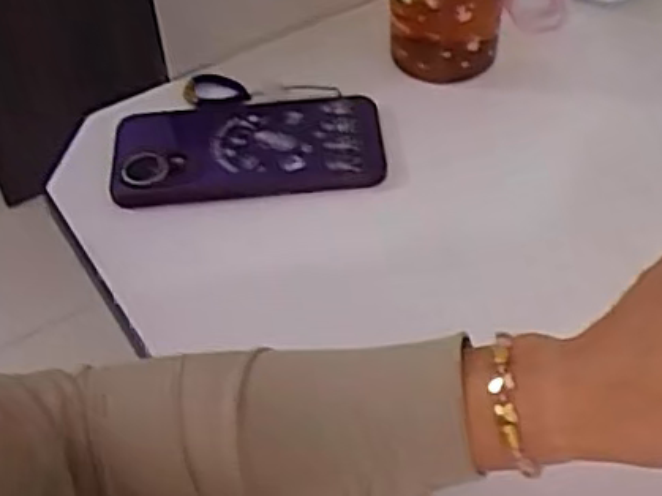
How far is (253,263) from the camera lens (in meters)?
0.514

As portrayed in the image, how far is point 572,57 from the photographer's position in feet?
2.027

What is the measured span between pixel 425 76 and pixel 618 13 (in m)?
0.145

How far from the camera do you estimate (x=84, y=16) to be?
57.82 inches

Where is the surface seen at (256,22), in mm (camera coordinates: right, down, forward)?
(-52, -158, 646)

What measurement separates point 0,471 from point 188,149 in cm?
26.1

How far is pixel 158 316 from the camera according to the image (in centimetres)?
50.4

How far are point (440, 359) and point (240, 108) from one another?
279mm

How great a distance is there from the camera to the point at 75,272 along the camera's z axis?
1.655 m

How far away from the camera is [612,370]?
1.053 ft

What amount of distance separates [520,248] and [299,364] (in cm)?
17.1

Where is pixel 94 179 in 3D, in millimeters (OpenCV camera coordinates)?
(-142, -41, 549)

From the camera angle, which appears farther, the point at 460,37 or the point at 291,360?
the point at 460,37

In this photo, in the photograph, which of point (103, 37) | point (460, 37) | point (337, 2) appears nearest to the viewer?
point (460, 37)

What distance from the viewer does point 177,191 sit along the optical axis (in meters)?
0.539

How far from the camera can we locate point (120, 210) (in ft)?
1.759

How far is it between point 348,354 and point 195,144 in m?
0.231

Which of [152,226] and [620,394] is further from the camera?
[152,226]

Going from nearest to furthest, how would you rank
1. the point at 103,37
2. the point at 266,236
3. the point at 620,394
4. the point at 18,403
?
the point at 620,394 < the point at 18,403 < the point at 266,236 < the point at 103,37

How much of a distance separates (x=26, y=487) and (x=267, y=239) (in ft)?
0.690

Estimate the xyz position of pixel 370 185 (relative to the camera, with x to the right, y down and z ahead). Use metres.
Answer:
(0.023, -0.037, 0.542)

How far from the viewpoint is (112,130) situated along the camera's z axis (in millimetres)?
580
